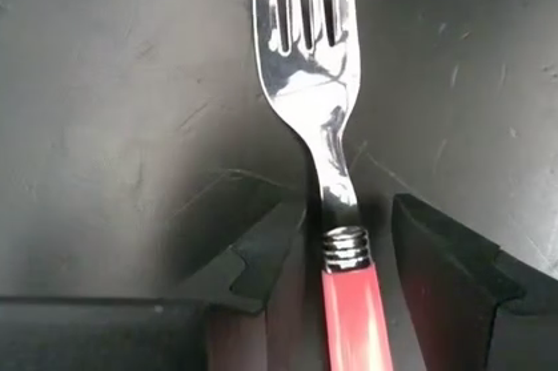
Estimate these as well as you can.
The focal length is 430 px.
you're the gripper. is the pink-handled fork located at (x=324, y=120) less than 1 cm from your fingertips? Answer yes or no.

No

